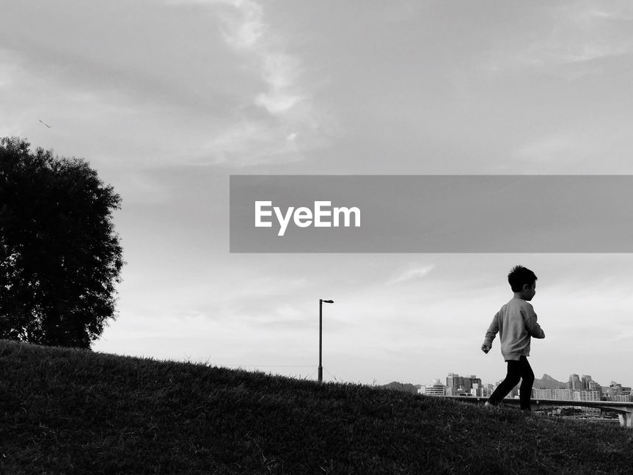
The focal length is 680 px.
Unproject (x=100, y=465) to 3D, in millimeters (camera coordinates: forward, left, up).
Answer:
(7211, 2191, -2315)

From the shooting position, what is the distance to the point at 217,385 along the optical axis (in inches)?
384

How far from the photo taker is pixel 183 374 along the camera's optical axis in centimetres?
1003

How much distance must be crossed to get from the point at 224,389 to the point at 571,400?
33421 millimetres

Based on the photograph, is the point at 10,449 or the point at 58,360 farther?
the point at 58,360

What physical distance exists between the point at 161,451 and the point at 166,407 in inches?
46.5

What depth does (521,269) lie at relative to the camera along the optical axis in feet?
35.6

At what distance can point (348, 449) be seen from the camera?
824 cm

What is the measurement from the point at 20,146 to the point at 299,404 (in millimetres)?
25919

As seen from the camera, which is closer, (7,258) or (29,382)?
(29,382)

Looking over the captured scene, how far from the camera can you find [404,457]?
8.19 m

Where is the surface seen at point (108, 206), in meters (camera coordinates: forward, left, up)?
(32.28, 9.59, 1.45)

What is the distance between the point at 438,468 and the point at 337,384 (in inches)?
120

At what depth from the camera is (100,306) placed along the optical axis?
3144 cm

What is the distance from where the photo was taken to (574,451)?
8797mm

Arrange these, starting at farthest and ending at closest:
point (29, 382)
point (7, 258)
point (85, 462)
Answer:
point (7, 258) → point (29, 382) → point (85, 462)

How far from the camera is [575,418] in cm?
1134

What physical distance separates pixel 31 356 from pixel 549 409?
23.1m

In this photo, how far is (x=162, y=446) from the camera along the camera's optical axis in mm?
7759

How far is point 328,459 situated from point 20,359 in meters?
4.85

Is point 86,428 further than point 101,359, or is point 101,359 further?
point 101,359

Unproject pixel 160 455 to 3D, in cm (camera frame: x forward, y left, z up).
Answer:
(754, 166, -234)

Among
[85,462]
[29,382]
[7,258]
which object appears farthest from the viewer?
[7,258]
